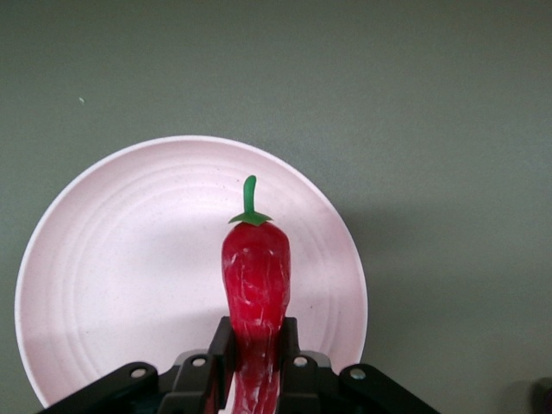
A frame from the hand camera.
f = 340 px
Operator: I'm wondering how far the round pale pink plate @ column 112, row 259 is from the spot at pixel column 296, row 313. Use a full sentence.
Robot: From the spot at pixel column 296, row 313 to the round pale pink plate @ column 112, row 259 it is 118 millimeters.
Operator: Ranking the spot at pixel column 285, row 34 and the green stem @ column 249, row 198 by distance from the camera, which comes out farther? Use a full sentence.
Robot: Of the spot at pixel column 285, row 34 and the green stem @ column 249, row 198, the one farther from the camera is the spot at pixel column 285, row 34.
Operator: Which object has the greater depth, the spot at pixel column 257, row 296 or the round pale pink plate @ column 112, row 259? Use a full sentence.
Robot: When the spot at pixel column 257, row 296 and the round pale pink plate @ column 112, row 259 are compared by camera distance, the farther is the round pale pink plate @ column 112, row 259.
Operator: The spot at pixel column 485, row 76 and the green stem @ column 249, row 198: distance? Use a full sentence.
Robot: Measured in 3D, the distance from the spot at pixel column 485, row 76 to the green stem @ column 249, row 198 is 173 millimeters.
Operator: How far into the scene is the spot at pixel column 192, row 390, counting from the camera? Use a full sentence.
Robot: The camera is separated from the spot at pixel column 192, row 390 by 96 millimeters.
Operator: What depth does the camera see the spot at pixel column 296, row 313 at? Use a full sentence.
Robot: The spot at pixel column 296, row 313 has a depth from the camera of 206 millimeters.
